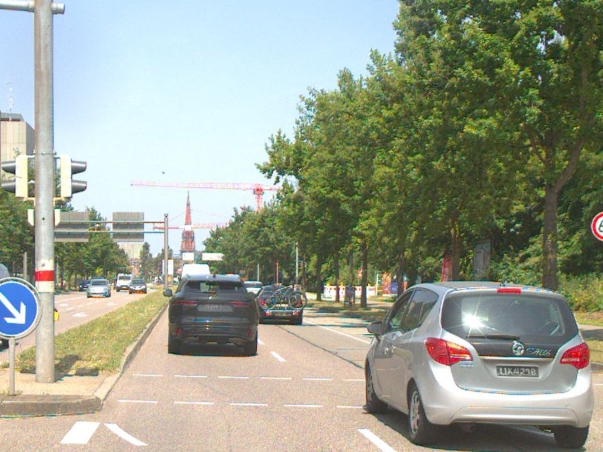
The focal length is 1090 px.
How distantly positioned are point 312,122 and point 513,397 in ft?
95.7

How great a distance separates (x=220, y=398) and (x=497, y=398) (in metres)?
5.19

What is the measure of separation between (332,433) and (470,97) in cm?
1836

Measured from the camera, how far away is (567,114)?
29.1 meters

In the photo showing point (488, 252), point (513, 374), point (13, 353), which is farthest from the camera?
point (488, 252)

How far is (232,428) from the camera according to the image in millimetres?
11305

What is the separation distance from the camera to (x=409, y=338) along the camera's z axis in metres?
10.2

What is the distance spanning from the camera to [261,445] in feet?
33.4

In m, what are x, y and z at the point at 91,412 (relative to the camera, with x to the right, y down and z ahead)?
(-2.36, 2.00, 12.09)

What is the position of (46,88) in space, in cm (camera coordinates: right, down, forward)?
(-368, -189, 1564)

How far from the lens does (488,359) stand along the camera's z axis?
10.1 metres

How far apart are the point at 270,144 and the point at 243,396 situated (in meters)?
46.3

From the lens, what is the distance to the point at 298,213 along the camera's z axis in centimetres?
7738

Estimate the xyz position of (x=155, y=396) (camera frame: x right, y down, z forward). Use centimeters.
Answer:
(-191, 212, 1411)

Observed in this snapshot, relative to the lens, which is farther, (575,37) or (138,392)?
(575,37)

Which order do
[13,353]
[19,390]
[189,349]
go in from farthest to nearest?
[189,349], [13,353], [19,390]

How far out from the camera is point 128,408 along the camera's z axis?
12.7m

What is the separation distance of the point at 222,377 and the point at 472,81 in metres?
13.0

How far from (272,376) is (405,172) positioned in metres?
19.6

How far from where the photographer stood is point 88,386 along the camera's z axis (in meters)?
15.0

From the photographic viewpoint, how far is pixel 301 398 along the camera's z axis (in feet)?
47.5

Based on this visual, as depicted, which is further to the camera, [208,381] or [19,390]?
[208,381]
